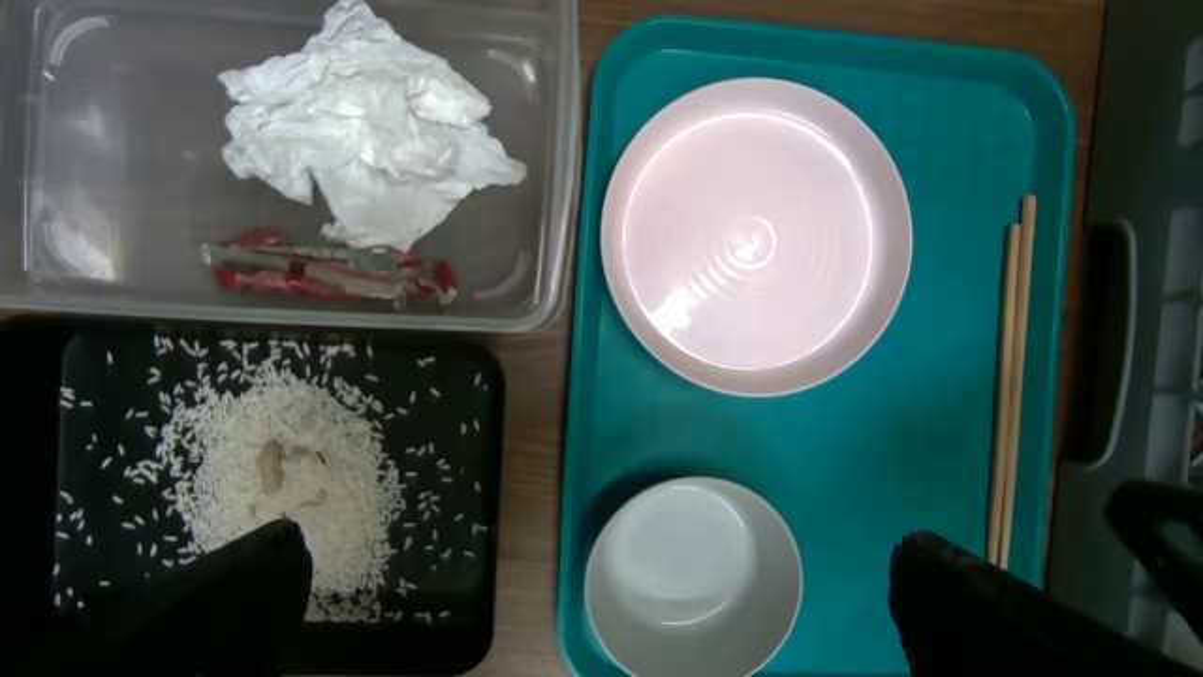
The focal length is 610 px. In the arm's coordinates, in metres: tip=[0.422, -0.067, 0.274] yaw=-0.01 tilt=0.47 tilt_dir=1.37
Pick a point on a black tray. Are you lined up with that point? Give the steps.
Black tray: at (406, 645)
Where the gripper would land: (558, 396)
Gap right in the picture ~ -0.090 m
Gap up in the picture ~ -0.150 m
Picture right, in the arm's axes = (cos(yaw), sin(yaw)) = (cos(-0.01), sin(-0.01)) = (1.000, -0.010)
Picture up, in the arm's axes = (-sin(yaw), cos(yaw)) = (0.010, 1.000)
Move = gap right * picture right + gap up * picture up = -0.090 * (1.000, -0.010) + (-0.150) * (0.010, 1.000) = (-0.091, -0.149) m
Goal = tip + move = (0.422, -0.067) + (-0.091, -0.149) = (0.331, -0.216) m
Distance to move = sqrt((-0.091)**2 + (-0.149)**2) = 0.175 m
Lined up (within 0.02 m)? 0.175 >= 0.02, so no
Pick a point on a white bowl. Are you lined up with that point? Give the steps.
White bowl: at (696, 563)
Where the gripper would land: (558, 396)
Gap right in the picture ~ 0.086 m
Gap up in the picture ~ -0.102 m
Picture right, in the arm's axes = (cos(yaw), sin(yaw)) = (cos(-0.01), sin(-0.01)) = (1.000, -0.010)
Picture up, in the arm's axes = (-sin(yaw), cos(yaw)) = (0.010, 1.000)
Move = gap right * picture right + gap up * picture up = 0.086 * (1.000, -0.010) + (-0.102) * (0.010, 1.000) = (0.085, -0.103) m
Goal = tip + move = (0.422, -0.067) + (0.085, -0.103) = (0.507, -0.170) m
Distance to move = sqrt(0.085**2 + (-0.103)**2) = 0.134 m
Lined up (within 0.02 m)? 0.134 >= 0.02, so no
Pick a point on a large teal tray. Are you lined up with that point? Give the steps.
Large teal tray: at (861, 452)
Where the gripper would land: (558, 396)
Gap right in the picture ~ 0.193 m
Gap up in the picture ~ -0.035 m
Picture right, in the arm's axes = (cos(yaw), sin(yaw)) = (cos(-0.01), sin(-0.01)) = (1.000, -0.010)
Picture up, in the arm's axes = (-sin(yaw), cos(yaw)) = (0.010, 1.000)
Move = gap right * picture right + gap up * picture up = 0.193 * (1.000, -0.010) + (-0.035) * (0.010, 1.000) = (0.193, -0.037) m
Goal = tip + move = (0.422, -0.067) + (0.193, -0.037) = (0.615, -0.104) m
Distance to move = sqrt(0.193**2 + (-0.037)**2) = 0.197 m
Lined up (within 0.02 m)? 0.197 >= 0.02, so no
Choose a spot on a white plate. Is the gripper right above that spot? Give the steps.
White plate: at (758, 209)
Where the gripper would land: (558, 396)
Gap right in the picture ~ 0.123 m
Gap up in the picture ~ 0.116 m
Picture right, in the arm's axes = (cos(yaw), sin(yaw)) = (cos(-0.01), sin(-0.01)) = (1.000, -0.010)
Picture up, in the arm's axes = (-sin(yaw), cos(yaw)) = (0.010, 1.000)
Move = gap right * picture right + gap up * picture up = 0.123 * (1.000, -0.010) + 0.116 * (0.010, 1.000) = (0.124, 0.115) m
Goal = tip + move = (0.422, -0.067) + (0.124, 0.115) = (0.546, 0.048) m
Distance to move = sqrt(0.124**2 + 0.115**2) = 0.169 m
Lined up (within 0.02 m)? 0.169 >= 0.02, so no
